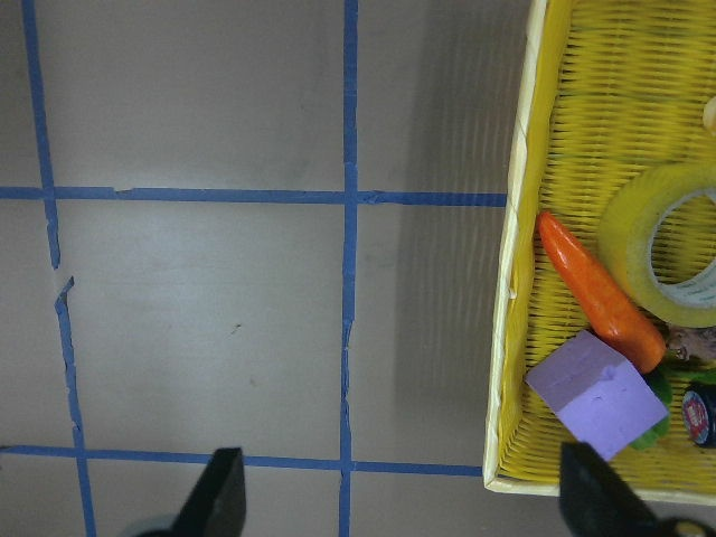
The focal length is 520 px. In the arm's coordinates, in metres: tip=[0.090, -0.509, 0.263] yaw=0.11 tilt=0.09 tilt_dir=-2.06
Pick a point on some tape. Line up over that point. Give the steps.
Tape: pixel (632, 217)
Going straight down, the gripper lands at: (393, 284)
Error right in the picture ≈ 0.162 m
Error up in the picture ≈ 0.055 m
Picture right, in the arm's axes = (cos(yaw), sin(yaw)) = (cos(0.11), sin(0.11)) = (0.994, 0.110)
Picture up, in the arm's axes = (-sin(yaw), cos(yaw)) = (-0.110, 0.994)
Move = error right × picture right + error up × picture up = 0.162 × (0.994, 0.110) + 0.055 × (-0.110, 0.994) = (0.155, 0.072) m
Goal = tip + move = (0.090, -0.509) + (0.155, 0.072) = (0.245, -0.437) m
Distance to move = √(0.155² + 0.072²) = 0.171 m
Lined up before the move (within 0.02 m)? 0.171 ≥ 0.02, so no
